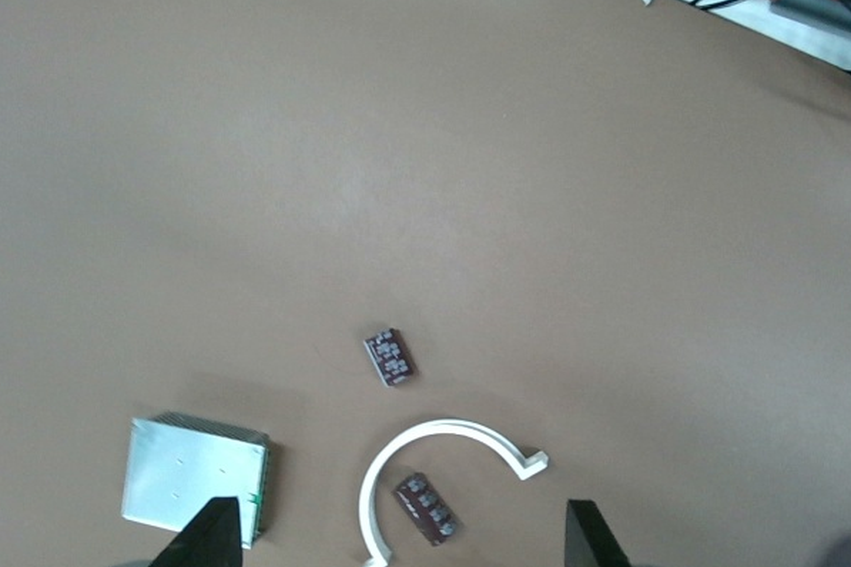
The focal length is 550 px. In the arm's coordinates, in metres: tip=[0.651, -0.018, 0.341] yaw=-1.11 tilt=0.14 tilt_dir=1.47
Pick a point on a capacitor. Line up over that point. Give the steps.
Capacitor: pixel (391, 356)
Going straight down, the gripper lands at: (472, 383)
Offset right in the image: about -0.069 m
Offset up in the image: about 0.027 m
Image right, in the arm's axes = (cos(yaw), sin(yaw)) = (cos(-1.11), sin(-1.11)) = (0.445, -0.896)
Image up, in the arm's axes = (-sin(yaw), cos(yaw)) = (0.896, 0.445)
Move = offset right * image right + offset up * image up = -0.069 * (0.445, -0.896) + 0.027 * (0.896, 0.445) = (-0.007, 0.074) m
New position = tip + move = (0.651, -0.018) + (-0.007, 0.074) = (0.644, 0.056) m
Length of the move = sqrt((-0.007)^2 + 0.074^2) = 0.074 m
Lined up before the move (within 0.02 m)? 0.074 >= 0.02, so no
